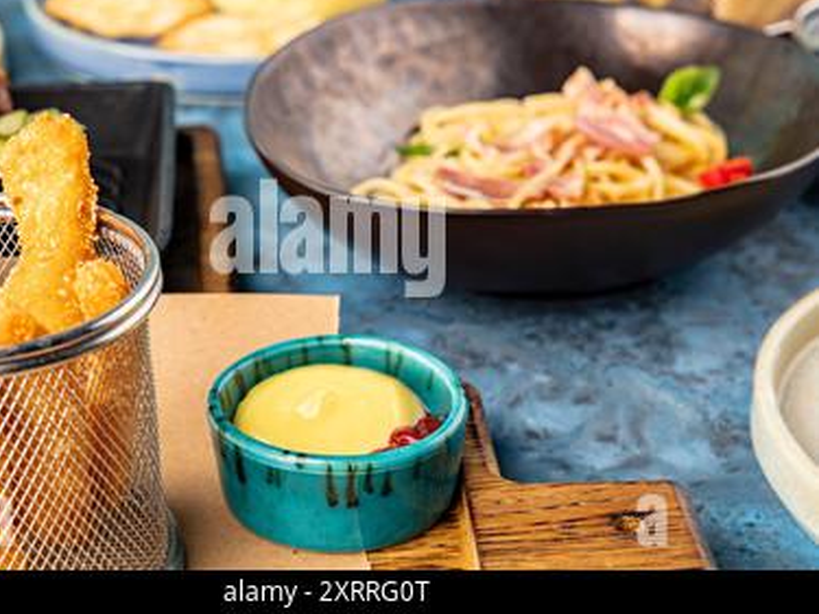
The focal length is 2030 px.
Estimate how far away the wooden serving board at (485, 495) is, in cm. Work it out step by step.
Edges: (178, 156), (713, 567)
Actual size ≈ 21.7 cm
Size in pixels = sqrt((713 - 178)^2 + (567 - 156)^2) = 675 px
Depth = focal length * actual size / size in pixels = 2030 * 21.7 / 675 = 65.3 cm
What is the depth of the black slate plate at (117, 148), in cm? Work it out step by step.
Edges: (160, 81), (160, 251)
Actual size ≈ 7.7 cm
Size in pixels = 251 - 81 = 170 px
Depth = focal length * actual size / size in pixels = 2030 * 7.7 / 170 = 91.9 cm
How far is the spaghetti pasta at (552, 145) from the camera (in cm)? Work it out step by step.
Edges: (353, 190), (753, 168)
Actual size ≈ 17.2 cm
Size in pixels = sqrt((753 - 353)^2 + (190 - 168)^2) = 401 px
Depth = focal length * actual size / size in pixels = 2030 * 17.2 / 401 = 87.1 cm
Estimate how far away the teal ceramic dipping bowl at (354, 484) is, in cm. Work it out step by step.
Edges: (207, 419), (468, 419)
Actual size ≈ 8.4 cm
Size in pixels = 468 - 207 = 261 px
Depth = focal length * actual size / size in pixels = 2030 * 8.4 / 261 = 65.3 cm
